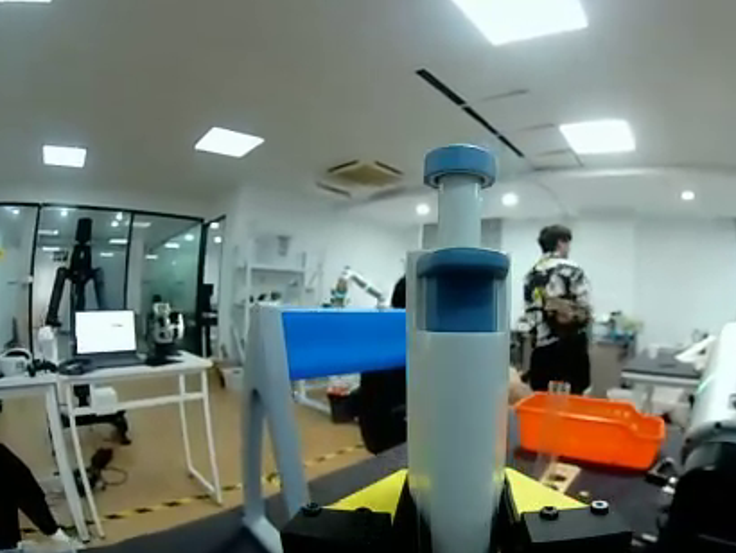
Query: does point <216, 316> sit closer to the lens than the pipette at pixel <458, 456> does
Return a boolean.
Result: false
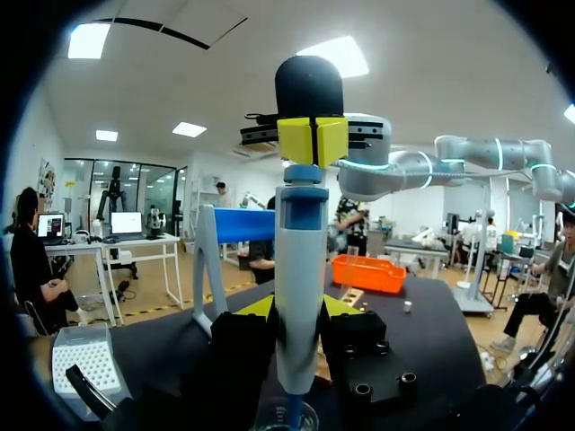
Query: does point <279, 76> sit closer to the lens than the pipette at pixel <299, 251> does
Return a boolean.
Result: false
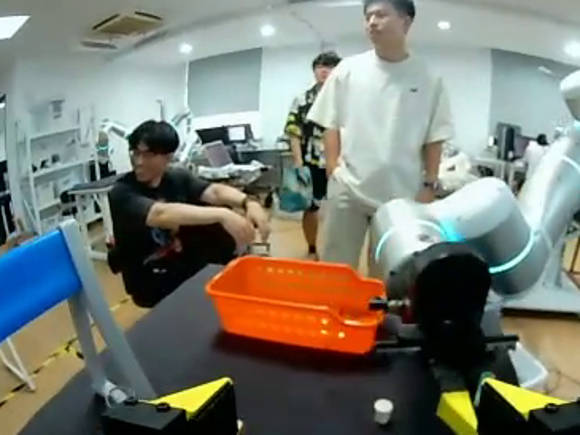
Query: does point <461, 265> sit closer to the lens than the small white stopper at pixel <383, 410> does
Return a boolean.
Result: true
